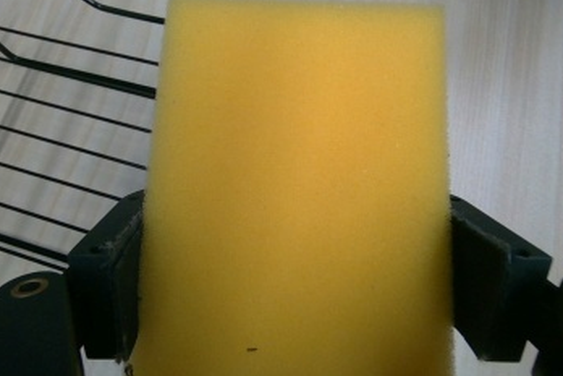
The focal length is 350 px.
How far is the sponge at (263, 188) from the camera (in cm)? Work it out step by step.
Physical span ~ 6.8 cm
Endpoints: (148, 188), (447, 188)
Apparent span = 447 - 148 = 299 px
Depth = focal length * physical span / apparent span = 350 * 6.8 / 299 = 8.0 cm
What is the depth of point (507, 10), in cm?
21.5
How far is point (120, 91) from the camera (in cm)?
21.3
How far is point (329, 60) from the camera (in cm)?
8.0
